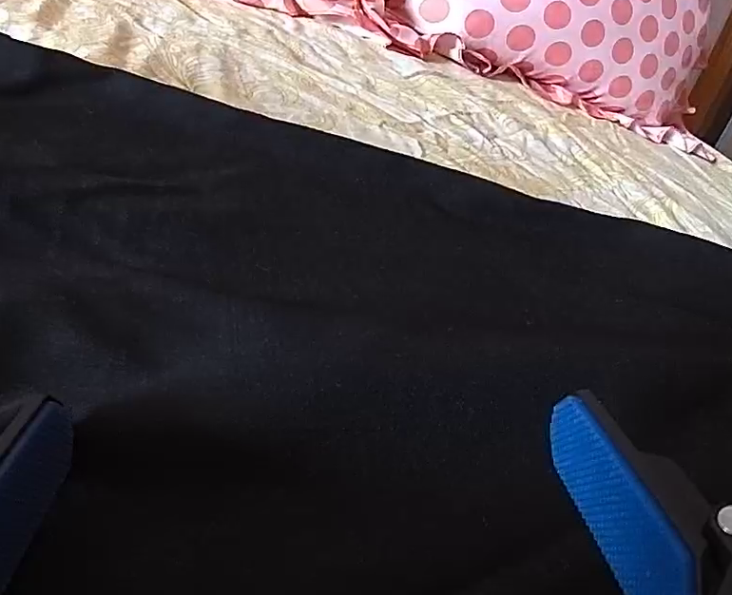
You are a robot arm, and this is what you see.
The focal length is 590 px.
What is the Euclidean distance between pixel (286,536) and pixel (202,150)? Answer in inches. Digits only.
Answer:
6
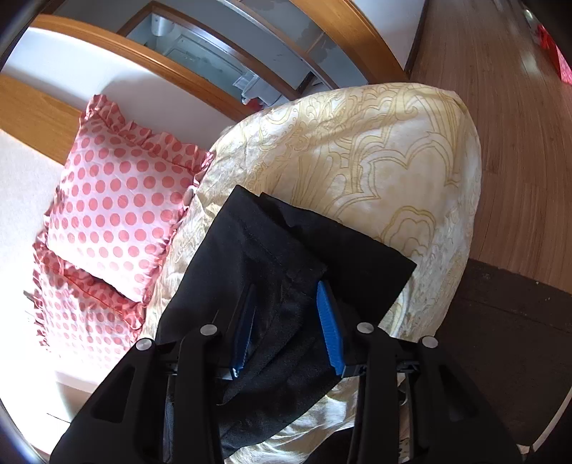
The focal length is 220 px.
What is the Euclidean distance between pixel (147,164) and pixel (309,143)? Answer in inches. Digits only.
Answer:
15
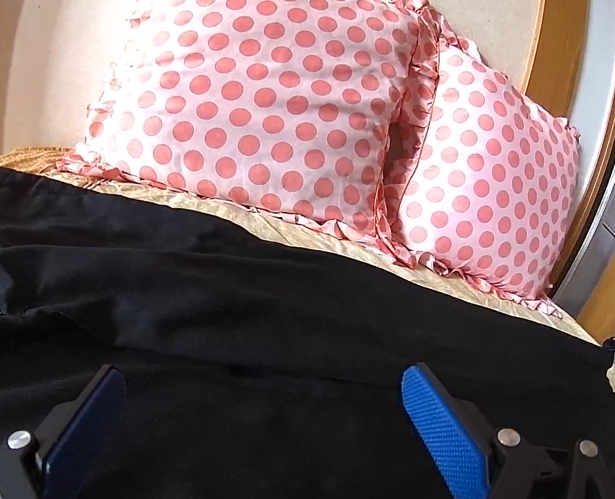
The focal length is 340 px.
What is the Euclidean distance between pixel (226,349) and pixel (346,180)? Answer in inches. Digits only.
Answer:
13
